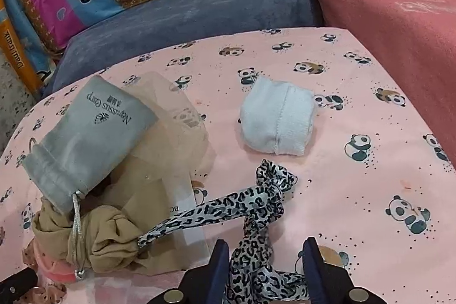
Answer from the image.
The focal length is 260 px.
How wide does the white sock ball near [277, 120] measure?
Roughly 55mm.
distance the blue-grey cushion near [191, 11] and the pink blanket near [452, 41]
Best guess: 571mm.
In this picture, how far from the camera is the tan cloth near [107, 233]?
Roughly 126mm from the viewpoint.
What's the distance between the leopard-print ribbon near [257, 237] and the white sock ball near [277, 120]?
That's roughly 87mm.
need distance the tan cloth near [107, 233] to the grey pouch near [87, 140]
Around 68mm, point to point.
